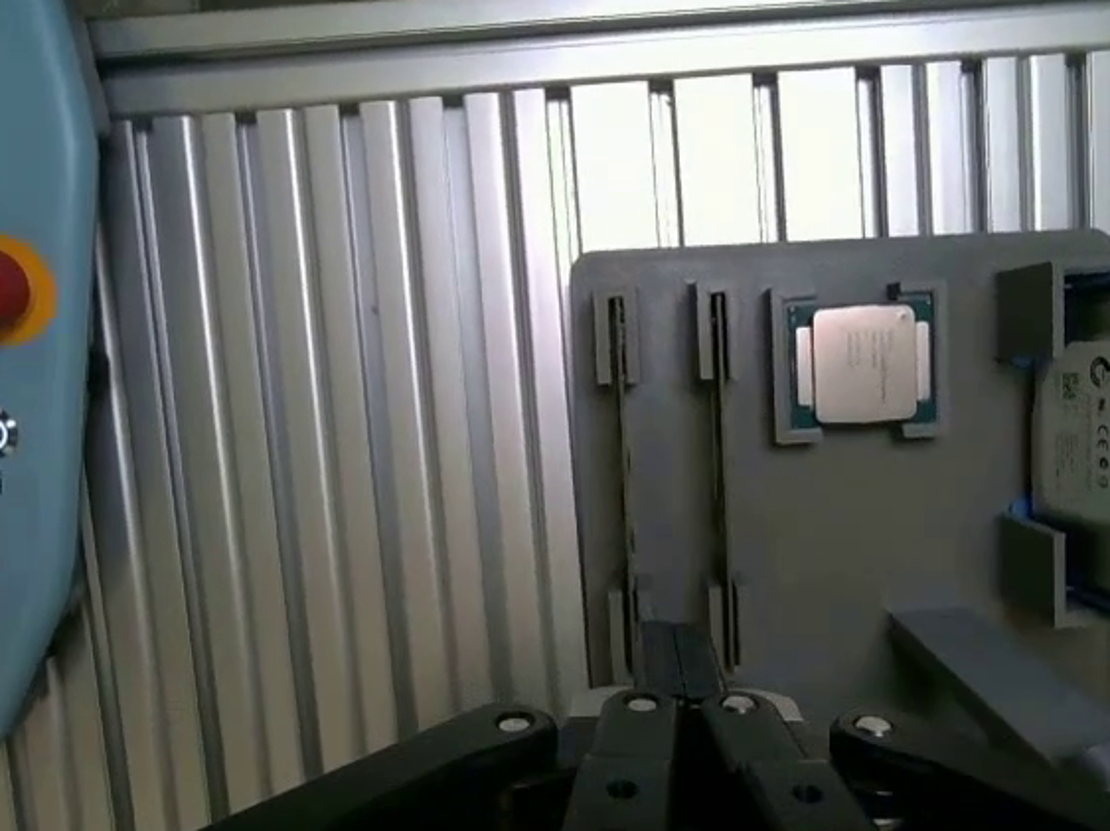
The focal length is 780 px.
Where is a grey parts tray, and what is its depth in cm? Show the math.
Location: (733, 520)
Edges: (577, 492), (1027, 471)
Apparent size = √((1027 − 577)² + (492 − 471)²) = 450 px
Real size ≈ 17.3 cm
Distance = focal length × real size ÷ apparent size = 780 × 17.3 ÷ 450 = 30.0 cm
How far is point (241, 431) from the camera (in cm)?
30.4
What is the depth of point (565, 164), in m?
0.30
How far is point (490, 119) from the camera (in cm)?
29.6
